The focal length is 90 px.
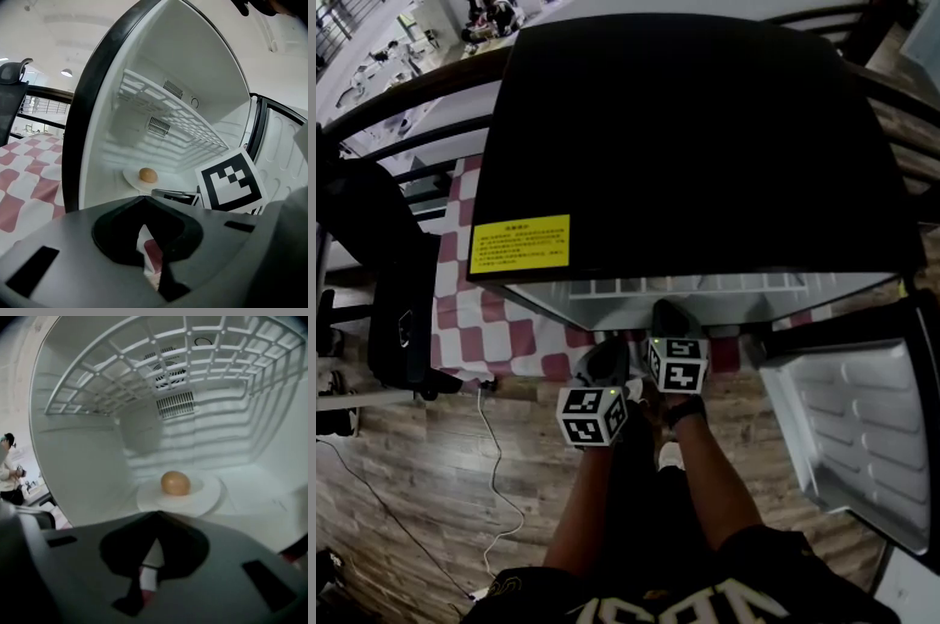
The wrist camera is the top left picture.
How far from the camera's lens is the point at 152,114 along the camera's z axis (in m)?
0.292

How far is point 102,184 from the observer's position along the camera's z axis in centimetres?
17.6

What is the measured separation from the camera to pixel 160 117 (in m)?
0.310

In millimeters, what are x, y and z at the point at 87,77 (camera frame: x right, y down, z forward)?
(-53, -63, 49)

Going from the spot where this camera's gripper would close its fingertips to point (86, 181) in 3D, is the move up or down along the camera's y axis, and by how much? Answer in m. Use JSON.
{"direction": "up", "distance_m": 0.021}

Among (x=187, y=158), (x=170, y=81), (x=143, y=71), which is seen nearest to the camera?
(x=143, y=71)

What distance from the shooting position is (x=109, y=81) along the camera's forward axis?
59mm

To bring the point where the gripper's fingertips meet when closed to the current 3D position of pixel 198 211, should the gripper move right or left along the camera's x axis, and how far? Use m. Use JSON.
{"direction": "right", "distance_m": 0.044}

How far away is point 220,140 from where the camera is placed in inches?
8.66

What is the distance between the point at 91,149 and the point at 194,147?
0.382 m

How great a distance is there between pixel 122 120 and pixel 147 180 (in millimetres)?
197

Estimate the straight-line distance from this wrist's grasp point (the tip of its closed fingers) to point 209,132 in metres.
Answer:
0.206

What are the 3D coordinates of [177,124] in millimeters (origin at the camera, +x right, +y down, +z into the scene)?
(75, -94, 279)

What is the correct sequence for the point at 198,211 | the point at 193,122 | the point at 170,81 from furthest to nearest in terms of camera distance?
the point at 170,81
the point at 193,122
the point at 198,211

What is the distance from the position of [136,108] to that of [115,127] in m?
0.090

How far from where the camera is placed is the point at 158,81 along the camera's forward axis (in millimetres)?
256

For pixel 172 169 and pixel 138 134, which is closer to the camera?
pixel 138 134

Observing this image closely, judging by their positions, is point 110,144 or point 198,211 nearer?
point 198,211

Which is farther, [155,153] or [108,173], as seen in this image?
[155,153]

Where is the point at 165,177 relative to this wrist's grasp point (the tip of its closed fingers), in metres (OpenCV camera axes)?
(0.053, 0.044, 0.252)

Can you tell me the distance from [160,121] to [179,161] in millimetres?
209

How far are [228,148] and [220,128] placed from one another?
85mm

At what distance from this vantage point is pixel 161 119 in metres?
0.314

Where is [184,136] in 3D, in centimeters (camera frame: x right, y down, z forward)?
(13.3, -7.4, 38.8)

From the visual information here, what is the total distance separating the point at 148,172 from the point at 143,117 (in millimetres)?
176

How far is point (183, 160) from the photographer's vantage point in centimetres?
41.1

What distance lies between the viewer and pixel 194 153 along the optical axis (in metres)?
0.371
